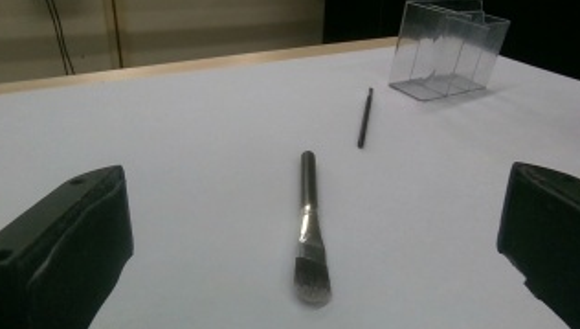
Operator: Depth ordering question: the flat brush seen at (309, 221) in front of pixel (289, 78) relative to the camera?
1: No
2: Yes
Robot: 2
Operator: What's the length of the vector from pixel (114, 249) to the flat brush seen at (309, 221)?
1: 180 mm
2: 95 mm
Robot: 1
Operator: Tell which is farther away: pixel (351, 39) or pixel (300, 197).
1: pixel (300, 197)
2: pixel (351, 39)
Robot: 2
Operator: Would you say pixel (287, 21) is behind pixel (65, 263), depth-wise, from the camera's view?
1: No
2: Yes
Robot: 2
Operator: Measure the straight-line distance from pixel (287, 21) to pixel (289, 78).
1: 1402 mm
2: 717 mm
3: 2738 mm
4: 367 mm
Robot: 1
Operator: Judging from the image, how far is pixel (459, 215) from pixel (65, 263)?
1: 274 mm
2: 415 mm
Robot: 1
